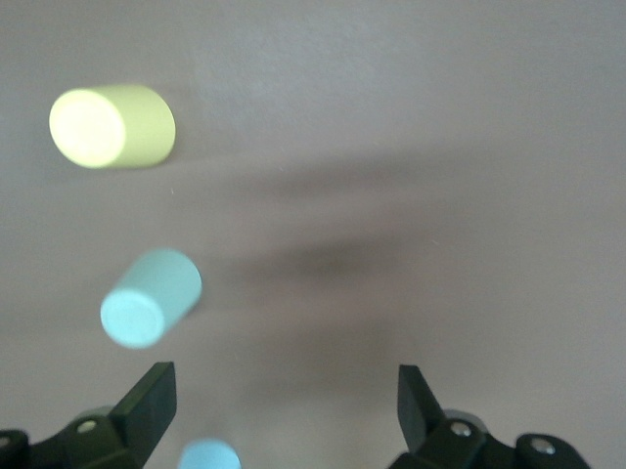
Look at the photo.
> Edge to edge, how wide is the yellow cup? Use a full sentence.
The real width of the yellow cup is roughly 6.3 centimetres.
